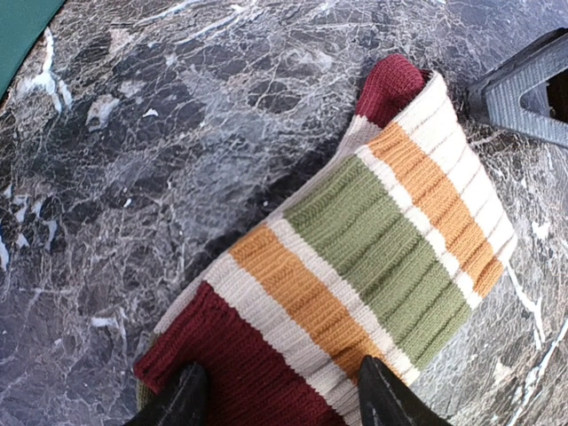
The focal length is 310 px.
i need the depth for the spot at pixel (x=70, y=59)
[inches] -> around 4.1in
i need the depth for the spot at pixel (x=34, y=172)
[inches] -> around 3.9in
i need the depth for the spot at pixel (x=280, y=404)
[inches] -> around 3.5in
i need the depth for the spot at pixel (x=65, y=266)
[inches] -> around 3.8in
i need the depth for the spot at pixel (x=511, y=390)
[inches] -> around 4.4in
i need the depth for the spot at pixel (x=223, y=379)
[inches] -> around 3.5in
